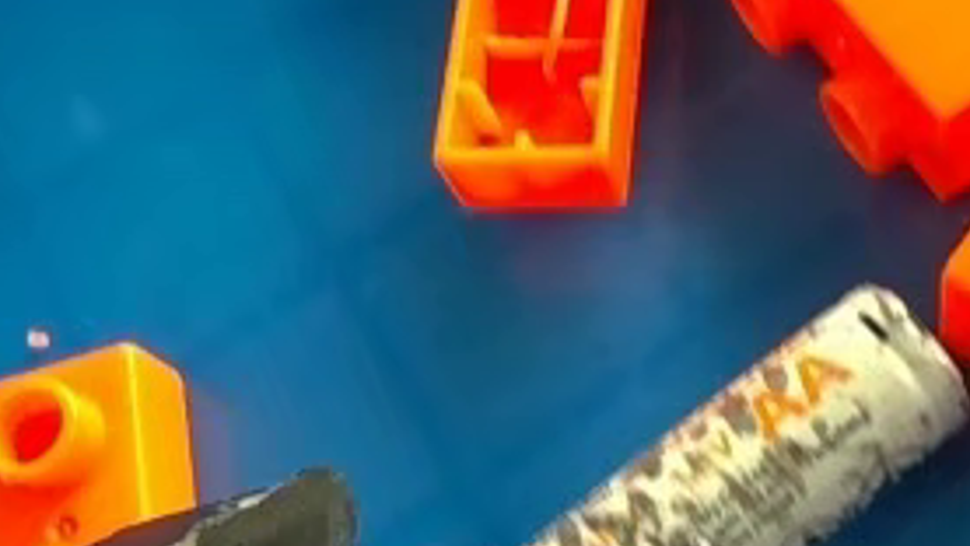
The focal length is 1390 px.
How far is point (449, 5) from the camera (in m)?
0.14
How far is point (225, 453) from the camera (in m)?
0.13
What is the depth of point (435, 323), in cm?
12.7
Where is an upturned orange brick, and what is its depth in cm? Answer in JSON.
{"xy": [541, 22], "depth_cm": 12.7}
